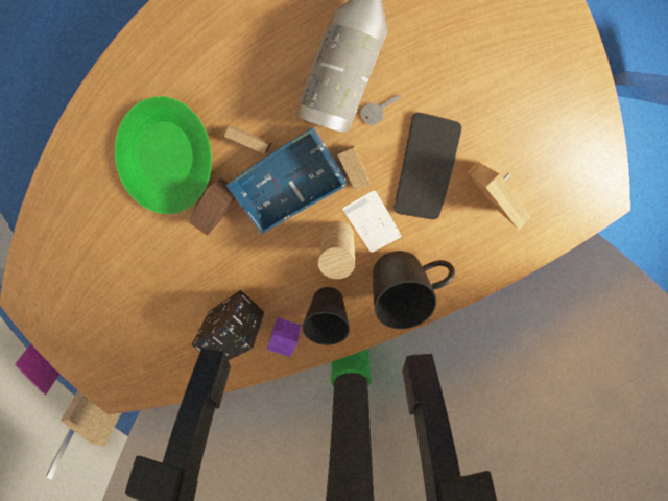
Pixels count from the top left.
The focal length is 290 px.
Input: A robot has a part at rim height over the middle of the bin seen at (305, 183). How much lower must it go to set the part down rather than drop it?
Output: 2.9 centimeters
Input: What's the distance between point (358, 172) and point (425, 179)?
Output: 9.5 centimeters
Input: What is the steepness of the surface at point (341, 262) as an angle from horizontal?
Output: 0 deg
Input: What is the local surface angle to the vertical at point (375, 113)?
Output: 90 deg
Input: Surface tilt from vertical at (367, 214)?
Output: 90 deg
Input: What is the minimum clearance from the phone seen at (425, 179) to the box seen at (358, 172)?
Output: 4.1 centimeters
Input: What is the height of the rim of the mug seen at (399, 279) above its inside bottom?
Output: 8.4 centimeters
